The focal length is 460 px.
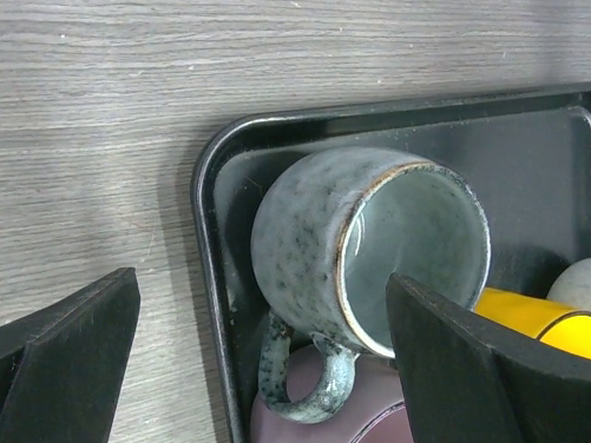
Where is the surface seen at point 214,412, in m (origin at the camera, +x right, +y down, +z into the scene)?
(-0.044, 0.103, 0.245)

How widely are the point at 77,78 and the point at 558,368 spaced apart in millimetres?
206

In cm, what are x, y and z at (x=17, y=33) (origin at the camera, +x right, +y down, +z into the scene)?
(-11.8, -8.0, 18.7)

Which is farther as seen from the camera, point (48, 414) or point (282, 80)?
point (282, 80)

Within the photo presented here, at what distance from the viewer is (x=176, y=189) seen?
0.23 metres

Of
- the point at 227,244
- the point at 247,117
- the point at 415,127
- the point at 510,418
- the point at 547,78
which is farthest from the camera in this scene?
the point at 547,78

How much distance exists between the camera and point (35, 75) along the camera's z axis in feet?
0.63

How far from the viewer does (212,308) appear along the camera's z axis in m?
0.22

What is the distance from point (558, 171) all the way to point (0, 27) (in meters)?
0.36

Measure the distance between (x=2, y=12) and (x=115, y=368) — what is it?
0.522 feet

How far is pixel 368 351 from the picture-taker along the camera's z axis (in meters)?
0.18

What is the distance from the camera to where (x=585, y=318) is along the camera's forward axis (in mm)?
245

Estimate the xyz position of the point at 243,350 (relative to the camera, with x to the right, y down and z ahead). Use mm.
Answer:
(-28, 70, 247)

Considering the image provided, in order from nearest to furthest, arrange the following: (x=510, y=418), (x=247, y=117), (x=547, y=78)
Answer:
(x=510, y=418) → (x=247, y=117) → (x=547, y=78)

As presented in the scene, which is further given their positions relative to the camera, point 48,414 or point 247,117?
point 247,117

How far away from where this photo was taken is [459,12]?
0.30 metres

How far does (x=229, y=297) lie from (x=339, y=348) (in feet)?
0.25

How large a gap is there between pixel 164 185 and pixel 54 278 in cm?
6.6

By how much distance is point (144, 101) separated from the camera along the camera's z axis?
21.4 centimetres

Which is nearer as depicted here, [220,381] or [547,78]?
[220,381]

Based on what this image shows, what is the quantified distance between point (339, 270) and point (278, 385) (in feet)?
0.25

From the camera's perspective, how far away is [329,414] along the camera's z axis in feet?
0.61

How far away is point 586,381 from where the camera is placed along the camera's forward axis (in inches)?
2.46
